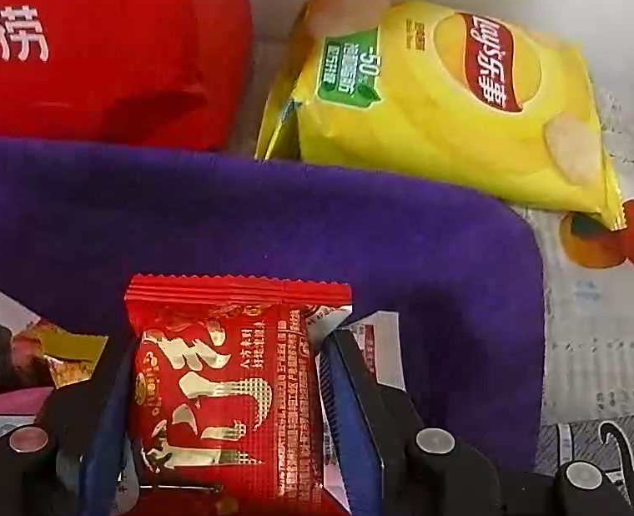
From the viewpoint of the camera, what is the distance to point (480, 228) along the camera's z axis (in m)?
0.20

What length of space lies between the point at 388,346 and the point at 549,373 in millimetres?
79

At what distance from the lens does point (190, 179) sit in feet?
0.68

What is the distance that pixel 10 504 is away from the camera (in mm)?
58

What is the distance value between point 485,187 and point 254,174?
10.6cm

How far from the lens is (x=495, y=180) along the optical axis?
0.738 ft

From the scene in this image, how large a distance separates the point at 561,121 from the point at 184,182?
7.28 inches

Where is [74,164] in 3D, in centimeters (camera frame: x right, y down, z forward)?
(-10.7, -4.1, 20.7)

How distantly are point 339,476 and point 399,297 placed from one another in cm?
11.4

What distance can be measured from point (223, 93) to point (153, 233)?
0.228 ft

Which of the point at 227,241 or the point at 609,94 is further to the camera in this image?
the point at 609,94

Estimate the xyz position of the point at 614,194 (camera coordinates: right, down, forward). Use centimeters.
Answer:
(15.7, -2.8, 23.4)

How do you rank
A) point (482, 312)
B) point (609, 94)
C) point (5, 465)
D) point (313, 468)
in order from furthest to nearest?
1. point (609, 94)
2. point (482, 312)
3. point (313, 468)
4. point (5, 465)

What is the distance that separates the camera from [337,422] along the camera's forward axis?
3.94 inches

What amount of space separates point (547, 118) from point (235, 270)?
167 millimetres

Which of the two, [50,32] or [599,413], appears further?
[599,413]

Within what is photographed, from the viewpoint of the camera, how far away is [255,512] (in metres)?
0.09

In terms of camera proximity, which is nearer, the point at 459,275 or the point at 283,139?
the point at 459,275

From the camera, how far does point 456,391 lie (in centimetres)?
18.0

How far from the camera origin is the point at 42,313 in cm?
19.9

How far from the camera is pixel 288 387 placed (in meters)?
0.10

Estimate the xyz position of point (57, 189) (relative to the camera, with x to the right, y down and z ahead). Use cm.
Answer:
(-12.0, -3.1, 21.6)

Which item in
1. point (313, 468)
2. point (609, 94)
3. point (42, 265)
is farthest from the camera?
point (609, 94)
